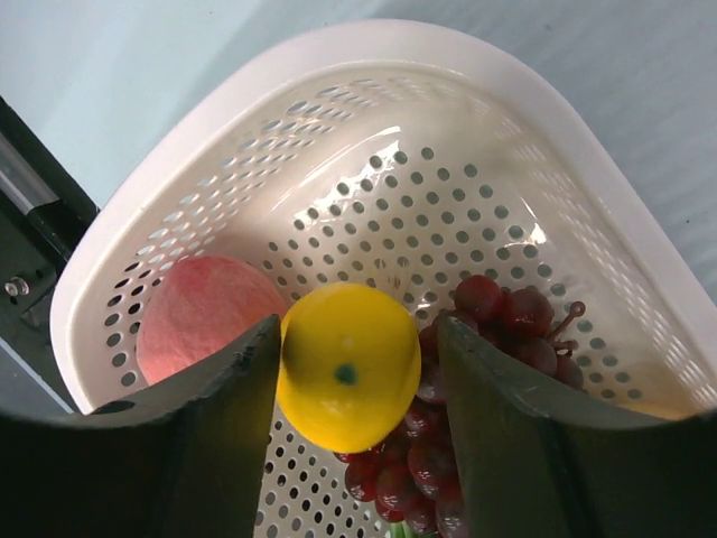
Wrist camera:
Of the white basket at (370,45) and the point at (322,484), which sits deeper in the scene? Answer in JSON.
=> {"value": "point at (322,484)"}
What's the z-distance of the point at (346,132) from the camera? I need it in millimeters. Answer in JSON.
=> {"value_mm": 196}
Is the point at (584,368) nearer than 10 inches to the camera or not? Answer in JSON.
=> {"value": true}
